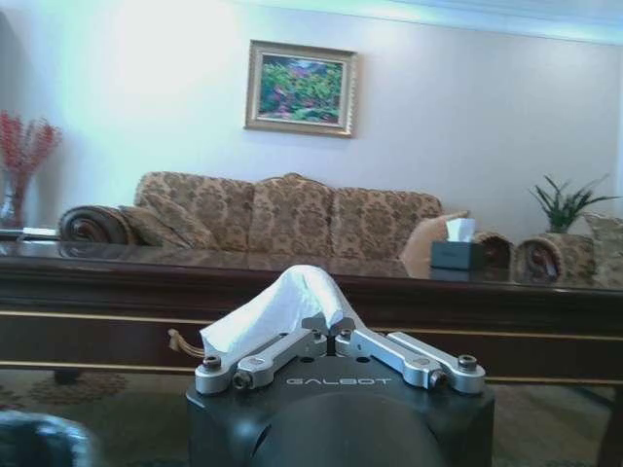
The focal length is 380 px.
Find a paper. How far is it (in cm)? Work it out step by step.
Location: (461, 229)
Opposite edges: (448, 230), (474, 230)
Size in pixels = 474 - 448 = 26 px
Physical size ≈ 7.7 cm
Depth = focal length * physical size / size in pixels = 380 * 7.7 / 26 = 112.5 cm
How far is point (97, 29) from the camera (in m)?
2.662
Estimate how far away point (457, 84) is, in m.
2.884
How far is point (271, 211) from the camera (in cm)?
246.6
